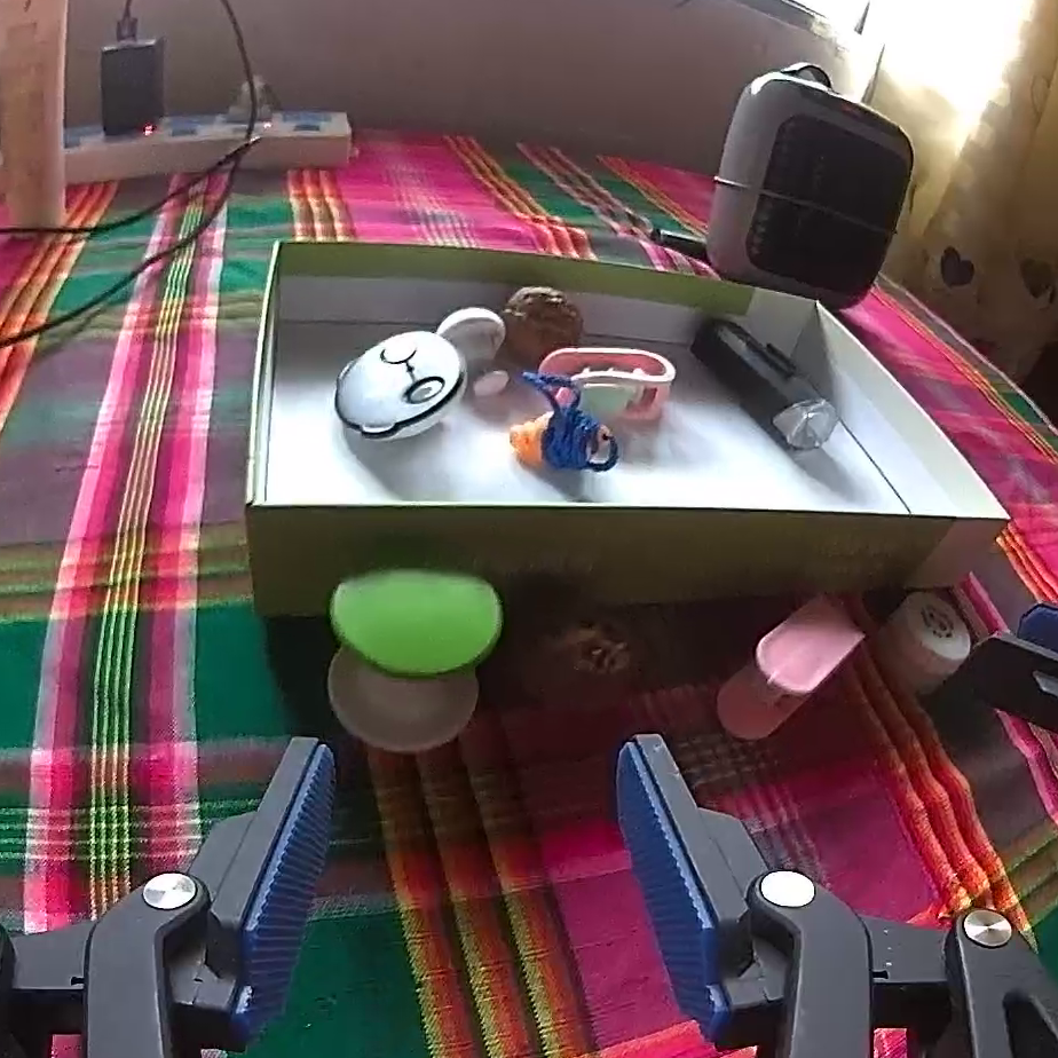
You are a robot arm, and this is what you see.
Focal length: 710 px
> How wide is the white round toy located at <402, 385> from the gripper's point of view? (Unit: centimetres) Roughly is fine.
I'd estimate 4 cm.
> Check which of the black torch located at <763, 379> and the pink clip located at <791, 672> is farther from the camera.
The black torch is further.
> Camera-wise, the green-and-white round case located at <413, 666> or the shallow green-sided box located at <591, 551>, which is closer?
The green-and-white round case is nearer the lens.
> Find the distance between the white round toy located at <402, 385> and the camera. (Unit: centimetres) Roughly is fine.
About 20 cm.
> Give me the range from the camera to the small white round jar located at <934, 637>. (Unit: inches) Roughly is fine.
The camera is 7 in from the small white round jar located at <934, 637>.
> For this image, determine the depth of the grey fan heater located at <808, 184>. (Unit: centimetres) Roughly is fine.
Approximately 31 cm.
